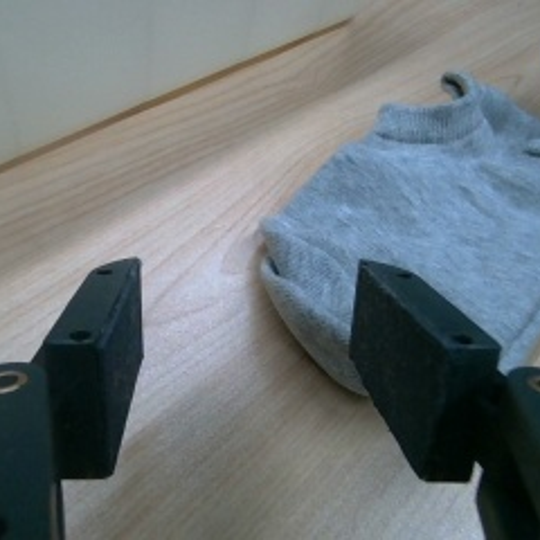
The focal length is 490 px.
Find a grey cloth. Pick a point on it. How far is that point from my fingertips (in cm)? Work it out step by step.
Where the fingertips would meet: at (244, 302), depth ≈ 11.4 cm
Grey cloth: at (460, 196), depth ≈ 16.8 cm
Forward = object depth − fingertip depth = 16.8 − 11.4 = 5.4 cm
Right of the fingertips ≈ 7.9 cm
Down from the fingertips ≈ -3.3 cm
Distance = √(forward² + right² + down²) = √(5.4² + 7.9² + (-3.3)²) = 10.1 cm
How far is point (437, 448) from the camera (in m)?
0.072
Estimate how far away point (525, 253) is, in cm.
15.2
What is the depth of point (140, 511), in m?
0.106
